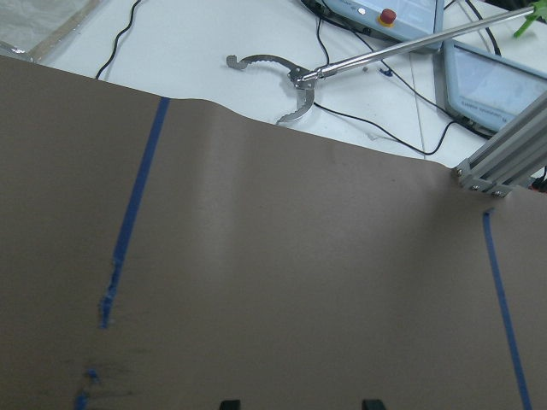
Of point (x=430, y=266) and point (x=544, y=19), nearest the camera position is point (x=430, y=266).
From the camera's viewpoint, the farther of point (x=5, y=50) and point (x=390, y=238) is point (x=5, y=50).
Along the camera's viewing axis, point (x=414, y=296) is 40 cm out.
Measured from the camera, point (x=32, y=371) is 29 cm away.
